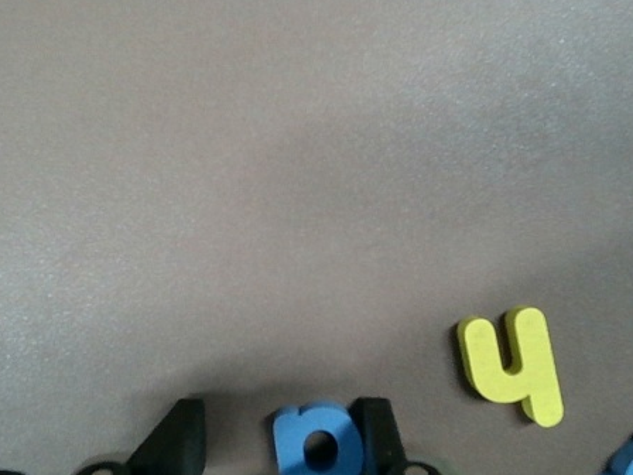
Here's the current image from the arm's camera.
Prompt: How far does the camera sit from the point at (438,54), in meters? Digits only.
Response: 0.156

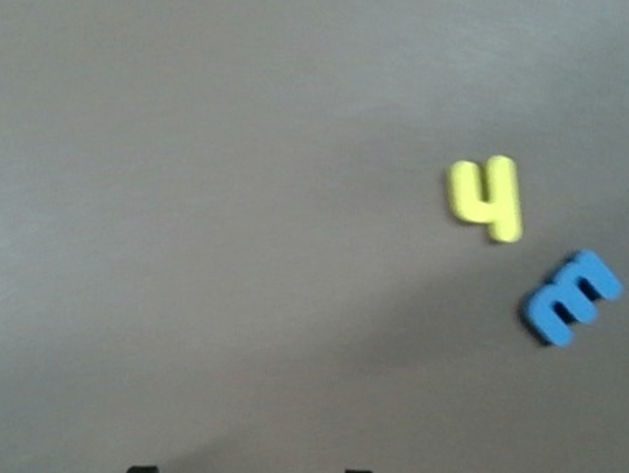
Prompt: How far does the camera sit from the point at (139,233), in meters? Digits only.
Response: 0.248

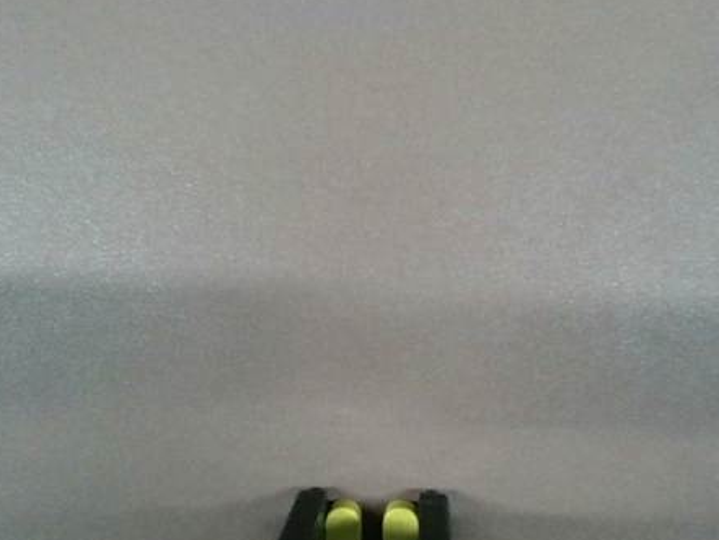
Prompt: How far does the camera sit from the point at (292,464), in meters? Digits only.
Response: 0.157

